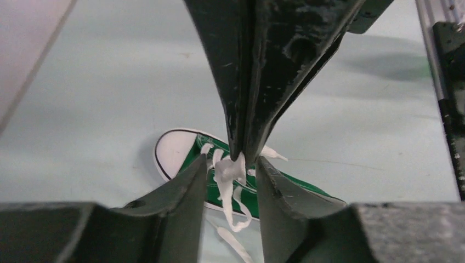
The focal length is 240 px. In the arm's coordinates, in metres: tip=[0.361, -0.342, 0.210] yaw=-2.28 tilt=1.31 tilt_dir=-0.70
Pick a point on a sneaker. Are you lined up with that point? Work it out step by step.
Sneaker: pixel (181, 143)
Where the gripper would land if it went straight down: (230, 160)
Error right in the picture ~ -0.075 m
Error up in the picture ~ 0.074 m
Picture right, in the arm's axes = (cos(yaw), sin(yaw)) = (cos(-2.28), sin(-2.28)) = (-0.651, -0.759)
Picture up, in the arm's axes = (-sin(yaw), cos(yaw)) = (0.759, -0.651)
Move = error right * picture right + error up * picture up = -0.075 * (-0.651, -0.759) + 0.074 * (0.759, -0.651) = (0.105, 0.009) m
Goal = tip + move = (0.361, -0.342) + (0.105, 0.009) = (0.466, -0.333) m
Distance to move = sqrt(0.105**2 + 0.009**2) = 0.105 m
Lined up (within 0.02 m)? 0.105 >= 0.02, so no
